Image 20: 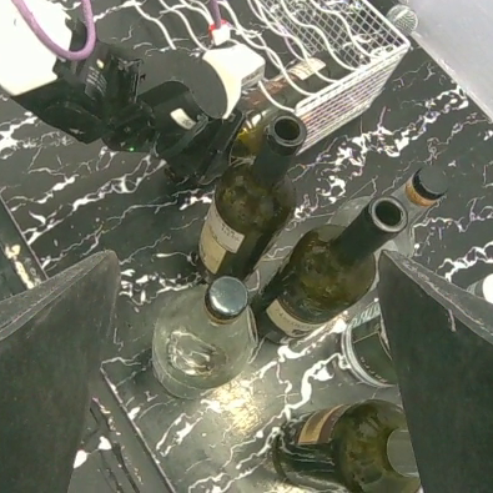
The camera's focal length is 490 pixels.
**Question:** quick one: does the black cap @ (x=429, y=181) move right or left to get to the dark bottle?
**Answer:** left

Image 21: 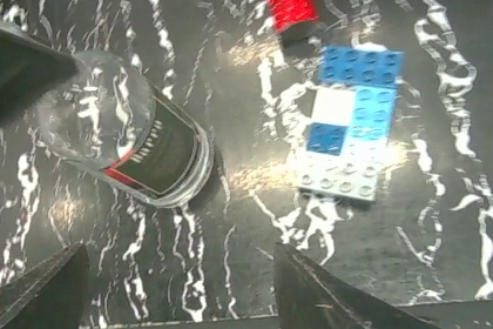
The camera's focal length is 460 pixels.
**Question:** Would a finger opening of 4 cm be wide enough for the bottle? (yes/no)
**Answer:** No.

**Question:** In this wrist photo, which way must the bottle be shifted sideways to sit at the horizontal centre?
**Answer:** right

